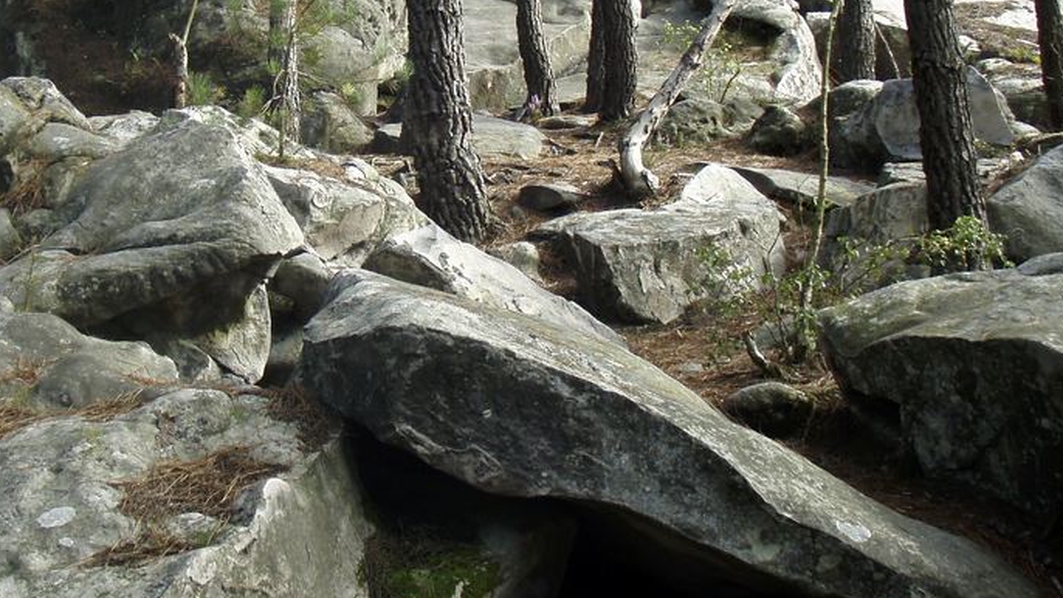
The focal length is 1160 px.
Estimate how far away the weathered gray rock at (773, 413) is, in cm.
482.8
